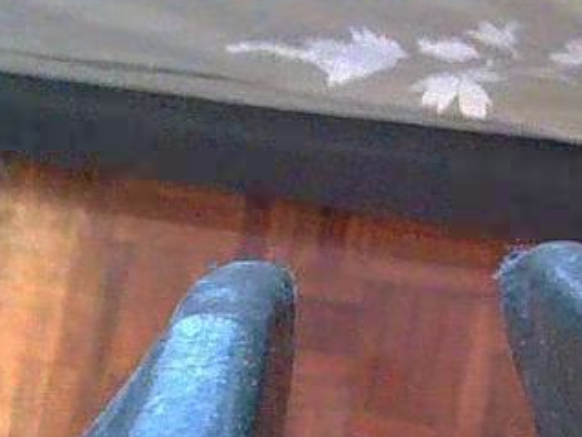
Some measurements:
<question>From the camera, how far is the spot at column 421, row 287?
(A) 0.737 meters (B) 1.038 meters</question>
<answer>A</answer>
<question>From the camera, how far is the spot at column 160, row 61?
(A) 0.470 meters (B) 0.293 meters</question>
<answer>A</answer>
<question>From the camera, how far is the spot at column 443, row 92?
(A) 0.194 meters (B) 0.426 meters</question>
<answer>B</answer>
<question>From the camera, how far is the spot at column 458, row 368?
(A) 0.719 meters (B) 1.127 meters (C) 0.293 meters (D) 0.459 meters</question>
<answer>A</answer>
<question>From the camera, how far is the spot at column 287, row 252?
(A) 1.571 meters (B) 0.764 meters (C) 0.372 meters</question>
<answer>B</answer>
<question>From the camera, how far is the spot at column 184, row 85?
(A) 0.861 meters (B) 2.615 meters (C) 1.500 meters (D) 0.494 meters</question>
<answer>D</answer>
